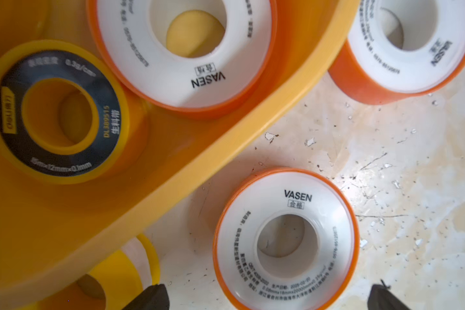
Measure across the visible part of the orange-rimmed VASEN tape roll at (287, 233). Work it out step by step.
True size ≈ 7.0 cm
Opposite edges: (216, 226), (355, 266)
Apparent size = sqrt((355 - 216)^2 + (266 - 226)^2) = 145 px
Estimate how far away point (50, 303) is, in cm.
9.8
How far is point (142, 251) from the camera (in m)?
0.107
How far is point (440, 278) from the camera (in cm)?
14.4
